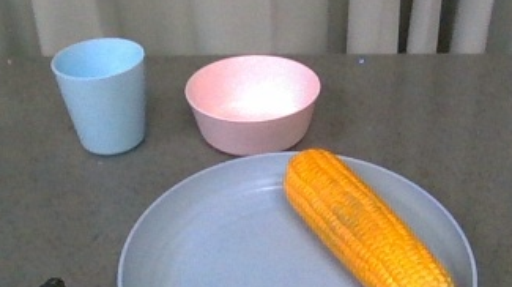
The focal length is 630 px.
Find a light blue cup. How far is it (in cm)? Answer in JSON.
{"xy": [89, 89], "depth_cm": 51.0}
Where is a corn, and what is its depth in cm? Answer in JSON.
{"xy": [344, 212], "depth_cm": 41.3}
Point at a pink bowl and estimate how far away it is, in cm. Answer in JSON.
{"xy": [252, 101], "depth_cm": 61.7}
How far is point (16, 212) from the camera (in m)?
0.496
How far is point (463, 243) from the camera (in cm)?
41.0
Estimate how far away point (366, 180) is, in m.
0.476
